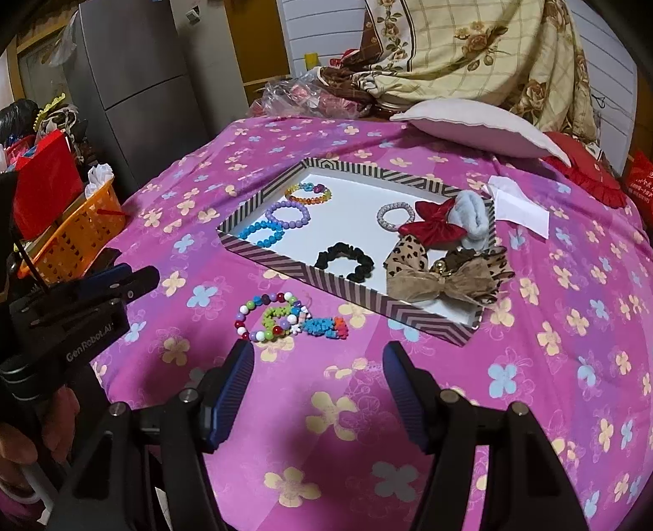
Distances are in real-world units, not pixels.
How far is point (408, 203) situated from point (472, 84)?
68.5 cm

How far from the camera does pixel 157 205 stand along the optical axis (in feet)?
1.645

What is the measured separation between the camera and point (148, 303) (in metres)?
0.296

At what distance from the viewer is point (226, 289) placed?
30.0 cm

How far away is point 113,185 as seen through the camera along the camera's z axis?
100.0cm

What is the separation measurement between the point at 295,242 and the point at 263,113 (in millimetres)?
839

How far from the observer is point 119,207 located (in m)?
0.446

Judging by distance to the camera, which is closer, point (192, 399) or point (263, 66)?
point (192, 399)

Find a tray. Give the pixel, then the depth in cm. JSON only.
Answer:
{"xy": [285, 266], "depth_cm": 28.7}

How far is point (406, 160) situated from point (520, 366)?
1.418 feet

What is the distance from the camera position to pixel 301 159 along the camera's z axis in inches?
18.72

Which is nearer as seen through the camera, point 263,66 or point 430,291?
point 430,291

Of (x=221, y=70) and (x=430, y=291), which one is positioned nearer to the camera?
(x=430, y=291)

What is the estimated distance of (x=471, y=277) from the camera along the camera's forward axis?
0.208 metres

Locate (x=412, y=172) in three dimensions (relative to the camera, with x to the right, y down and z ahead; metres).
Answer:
(0.162, -0.175, 0.443)

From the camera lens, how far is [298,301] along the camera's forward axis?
26.2cm

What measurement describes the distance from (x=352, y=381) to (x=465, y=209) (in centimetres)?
24.7

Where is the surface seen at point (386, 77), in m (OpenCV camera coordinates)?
(0.225, -0.684, 0.732)

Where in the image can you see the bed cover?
(537,411)
